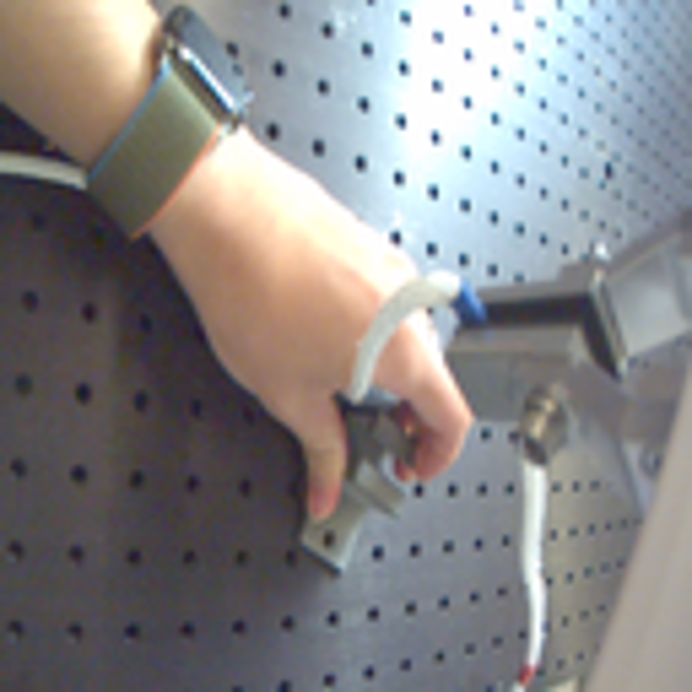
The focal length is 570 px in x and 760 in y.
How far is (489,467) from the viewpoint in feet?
1.090

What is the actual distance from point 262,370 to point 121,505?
0.076 meters

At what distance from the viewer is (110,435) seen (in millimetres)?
215

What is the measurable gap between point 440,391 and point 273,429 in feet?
0.263

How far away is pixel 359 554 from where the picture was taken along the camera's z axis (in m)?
0.280

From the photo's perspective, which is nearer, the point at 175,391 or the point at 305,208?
the point at 305,208

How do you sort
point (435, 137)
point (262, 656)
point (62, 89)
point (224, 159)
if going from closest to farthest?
point (62, 89) → point (224, 159) → point (262, 656) → point (435, 137)

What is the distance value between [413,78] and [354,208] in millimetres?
75

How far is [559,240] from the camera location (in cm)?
37.7

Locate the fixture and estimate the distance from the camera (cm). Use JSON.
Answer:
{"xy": [343, 537], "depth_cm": 27.0}

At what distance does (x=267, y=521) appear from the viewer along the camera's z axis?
253 millimetres

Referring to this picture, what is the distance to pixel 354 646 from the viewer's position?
278 millimetres

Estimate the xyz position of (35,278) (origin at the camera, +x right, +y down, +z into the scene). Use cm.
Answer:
(-12.3, -2.1, 19.9)

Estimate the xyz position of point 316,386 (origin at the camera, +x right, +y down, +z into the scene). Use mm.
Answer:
(-13, 10, 211)

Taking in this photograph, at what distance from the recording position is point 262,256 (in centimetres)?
18.9

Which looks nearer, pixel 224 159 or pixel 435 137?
pixel 224 159

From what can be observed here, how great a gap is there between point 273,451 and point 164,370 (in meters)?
0.057

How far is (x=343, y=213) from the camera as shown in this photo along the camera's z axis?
8.52 inches

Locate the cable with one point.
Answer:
(386, 321)
